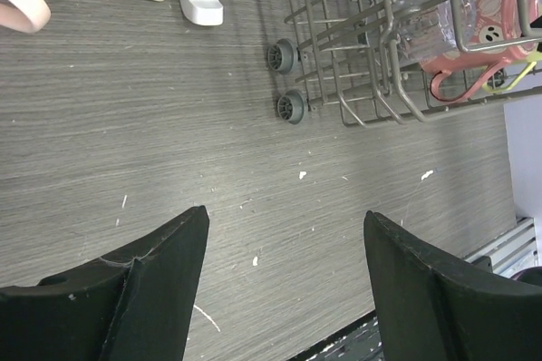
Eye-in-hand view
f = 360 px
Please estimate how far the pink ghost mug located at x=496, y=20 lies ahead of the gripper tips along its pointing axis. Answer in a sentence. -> The forward distance from the fingertips along the approach axis to the pink ghost mug located at x=496, y=20 is 0.285 m.
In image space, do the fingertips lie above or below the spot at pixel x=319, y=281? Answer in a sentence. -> The fingertips appear above the spot at pixel x=319, y=281 in the photo.
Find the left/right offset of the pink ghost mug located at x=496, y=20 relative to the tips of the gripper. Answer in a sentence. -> The lateral shift required before the jaws line up with the pink ghost mug located at x=496, y=20 is 0.221 m right.
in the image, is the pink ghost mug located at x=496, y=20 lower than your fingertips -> No.
